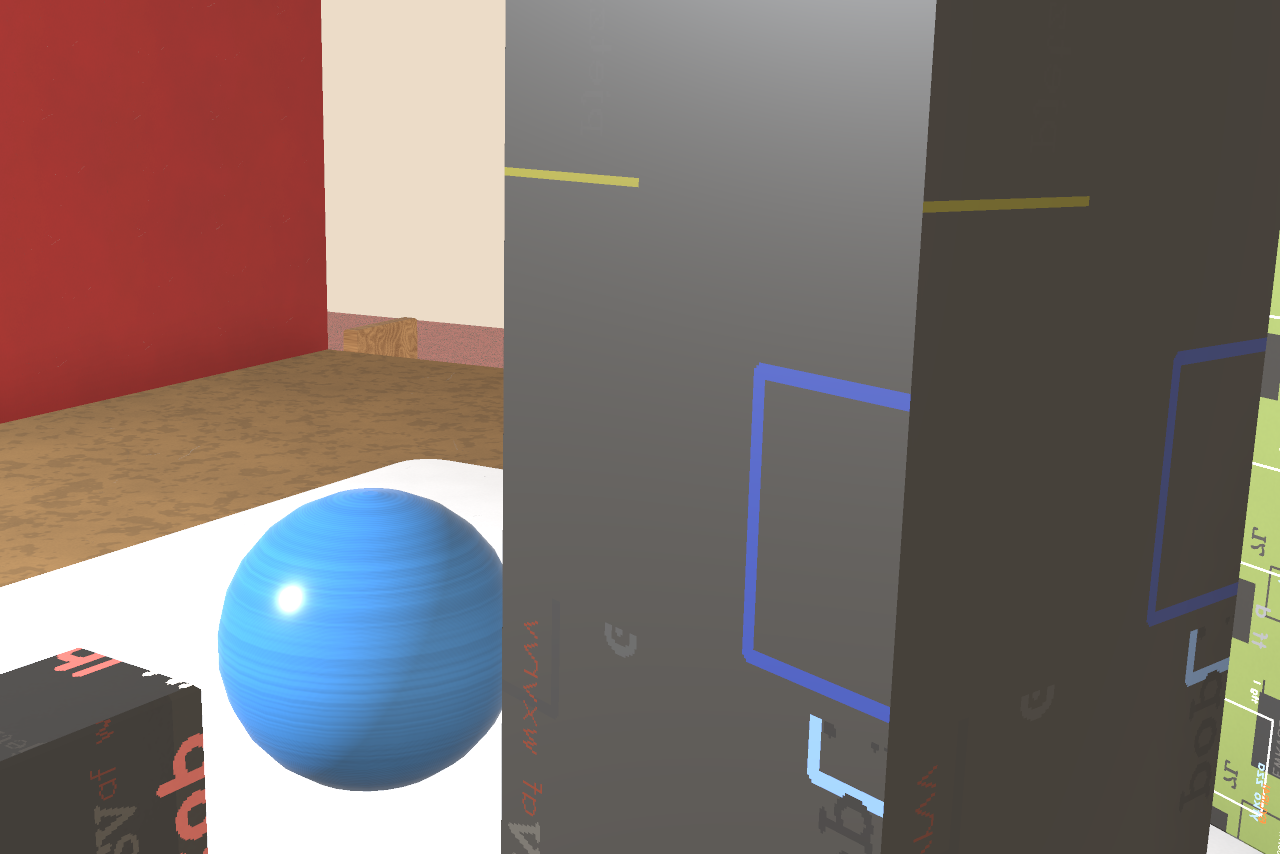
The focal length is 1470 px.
Input: In the actual world, the ball at pixel 365,639 is how far from the point at 426,715? Round it.
Output: about 2 cm
Input: whats closer to the camera the point at 749,651 or the ball at pixel 365,639
Output: the point at 749,651
Input: Need the farther of the point at 680,649 and the point at 27,721 from the camera.
Output: the point at 27,721
